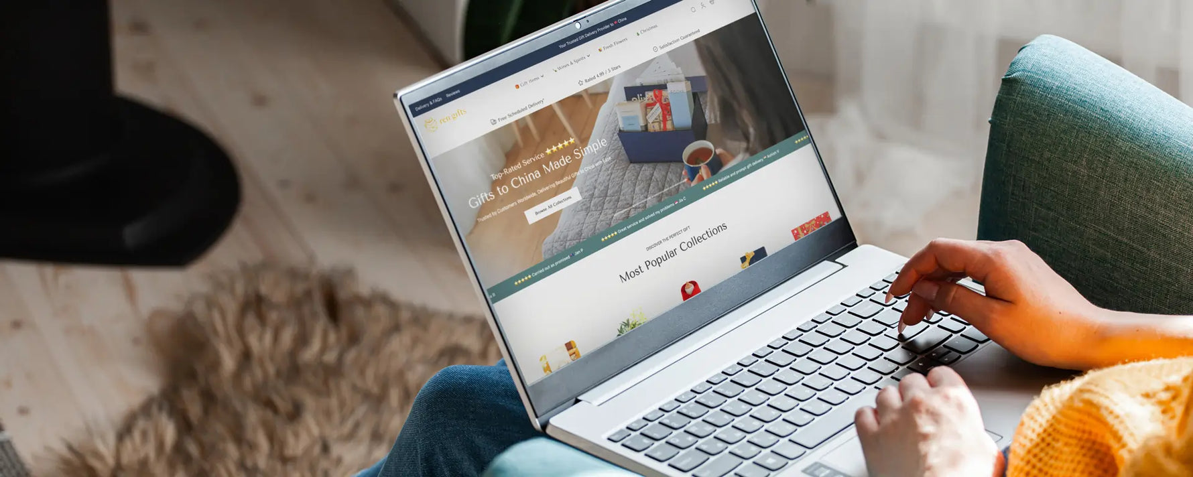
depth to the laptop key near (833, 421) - 5 feet
